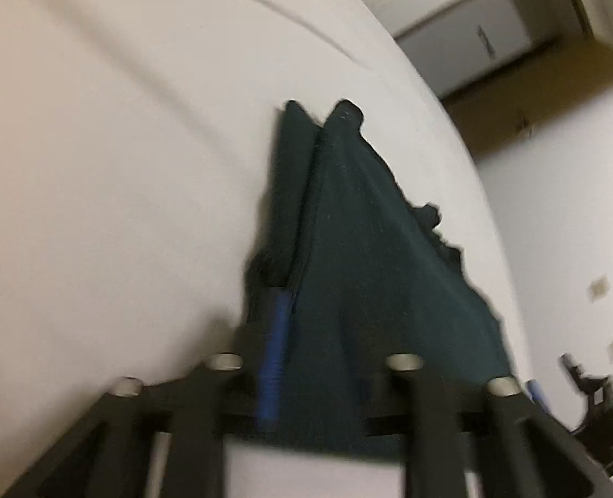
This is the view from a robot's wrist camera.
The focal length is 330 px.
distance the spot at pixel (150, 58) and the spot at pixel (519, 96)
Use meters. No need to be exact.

3.19 m

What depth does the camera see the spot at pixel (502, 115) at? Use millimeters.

Maybe 2395 mm.

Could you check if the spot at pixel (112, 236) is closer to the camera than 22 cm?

Yes.

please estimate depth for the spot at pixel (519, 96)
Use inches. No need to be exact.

Roughly 91 in.

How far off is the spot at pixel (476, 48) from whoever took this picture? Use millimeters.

I'd say 2813 mm.

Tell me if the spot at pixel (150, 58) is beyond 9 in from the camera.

No.

